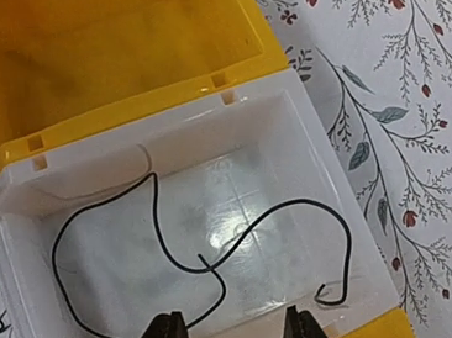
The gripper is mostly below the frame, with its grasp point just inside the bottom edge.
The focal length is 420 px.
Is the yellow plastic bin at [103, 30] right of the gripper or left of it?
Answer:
Hmm, left.
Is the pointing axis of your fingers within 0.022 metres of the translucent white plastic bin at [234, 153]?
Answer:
No
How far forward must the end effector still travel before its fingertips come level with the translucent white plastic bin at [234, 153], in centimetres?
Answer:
Around 15.9 centimetres forward.
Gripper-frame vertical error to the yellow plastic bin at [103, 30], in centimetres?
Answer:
In the gripper's frame, the vertical correction needed to align with the yellow plastic bin at [103, 30] is 2.1 centimetres up.
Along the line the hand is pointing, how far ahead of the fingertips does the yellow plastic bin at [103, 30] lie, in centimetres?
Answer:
About 21.7 centimetres.
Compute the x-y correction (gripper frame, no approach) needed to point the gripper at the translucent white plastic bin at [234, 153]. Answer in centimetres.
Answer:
It's 0.4 centimetres right and 4.3 centimetres down in the gripper's frame.
